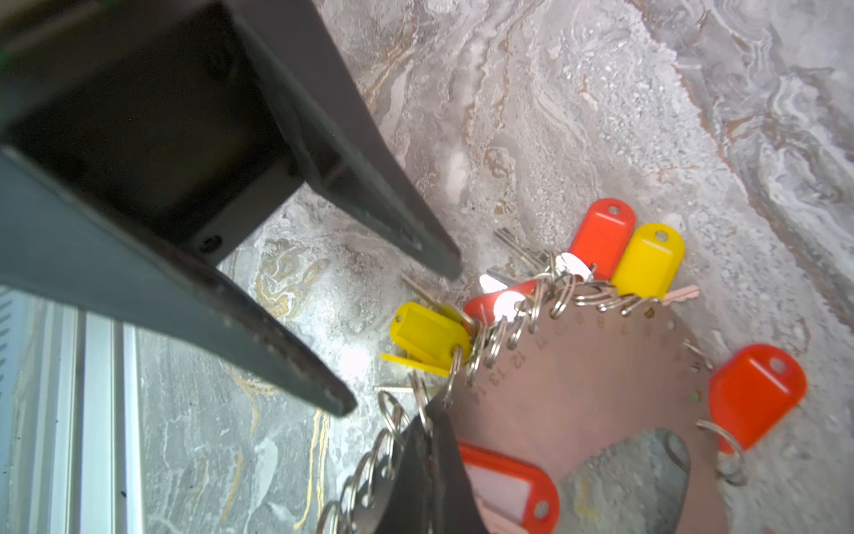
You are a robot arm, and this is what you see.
If the camera wanted to lean toward the yellow tag at pixel 645,273, which way would it lean, right or left?
Right.

If the yellow tag at pixel 645,273 were pushed a little toward the left edge of the frame, would it get farther from the centre?
No.

